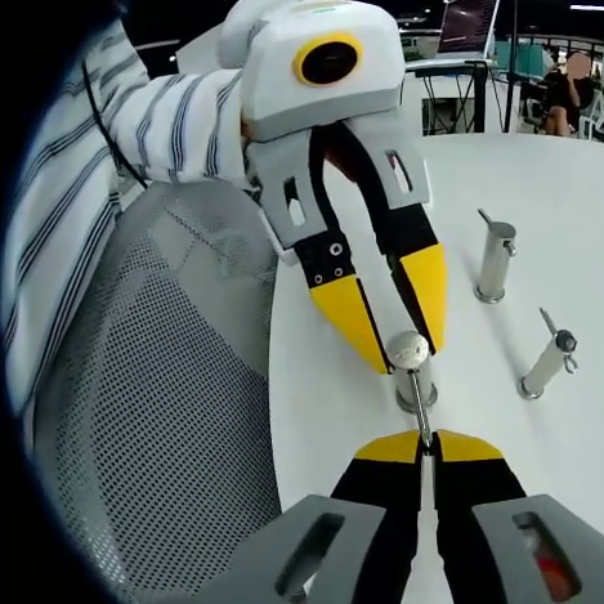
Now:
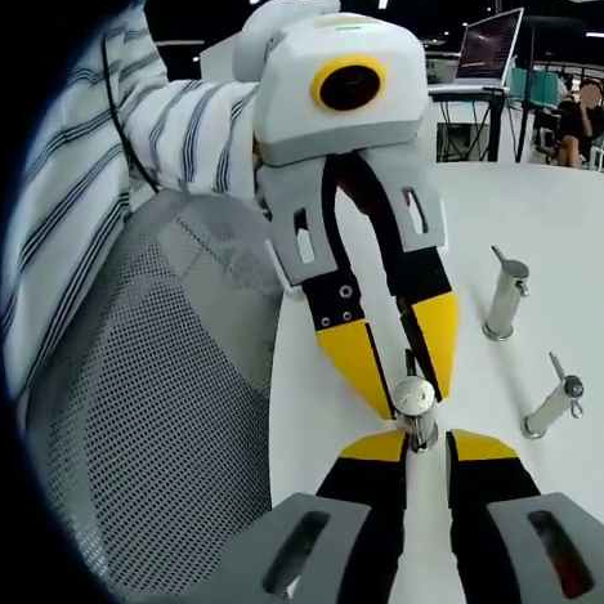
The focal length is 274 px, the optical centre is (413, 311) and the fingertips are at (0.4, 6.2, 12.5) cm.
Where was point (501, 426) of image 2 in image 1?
[497, 388]
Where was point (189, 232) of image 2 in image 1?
[181, 222]
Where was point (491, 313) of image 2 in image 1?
[482, 276]
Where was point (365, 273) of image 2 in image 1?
[354, 235]
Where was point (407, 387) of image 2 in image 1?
[401, 342]
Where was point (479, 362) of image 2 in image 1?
[473, 324]
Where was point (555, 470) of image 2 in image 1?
[554, 431]
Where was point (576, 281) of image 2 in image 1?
[566, 244]
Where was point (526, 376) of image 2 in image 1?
[519, 337]
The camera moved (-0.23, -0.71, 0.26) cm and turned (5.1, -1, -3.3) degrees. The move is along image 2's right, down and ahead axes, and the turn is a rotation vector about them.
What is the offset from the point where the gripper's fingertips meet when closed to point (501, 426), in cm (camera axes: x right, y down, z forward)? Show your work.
In image 1: (497, 388)
Lens distortion: too large to triangulate
Estimated depth ≈ 16.2 cm
Right of the camera ≈ 5.8 cm
Down from the camera ≈ 7.6 cm
Offset = (right, down, depth) - fingertips = (5.8, 7.6, 16.2) - (0.4, 6.2, 12.5) = (5.4, 1.4, 3.7) cm
If I closed now, would that point be between the fingertips? no
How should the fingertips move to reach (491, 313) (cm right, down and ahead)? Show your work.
In image 1: (482, 276)
Lens distortion: small
With the camera's turn undone = (482, 276) rotated by (-5.1, 1, 3.3) degrees = (488, 305)
Shift in y = 305 - 313 = -8 px, too small to triangulate
Estimated depth ≈ 20.1 cm
Right of the camera = (x - centre x) * depth / focal length = (491 - 413) * 20.1 / 274 = 5.7 cm
Down from the camera = (y - centre y) * depth / focal length = (313 - 311) * 20.1 / 274 = 0.1 cm
Offset = (right, down, depth) - fingertips = (5.7, 0.1, 20.1) - (0.4, 6.2, 12.5) = (5.3, -6.1, 7.6) cm
If I closed now, would that point be between the fingertips? no
